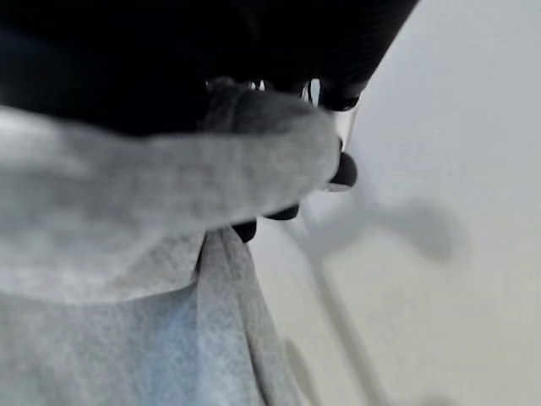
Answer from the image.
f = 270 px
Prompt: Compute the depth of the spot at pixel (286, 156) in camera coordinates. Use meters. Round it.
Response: About 0.07 m.

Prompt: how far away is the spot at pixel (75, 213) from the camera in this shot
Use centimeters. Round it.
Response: About 6 cm.

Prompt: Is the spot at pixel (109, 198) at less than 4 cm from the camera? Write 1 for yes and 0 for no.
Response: 0

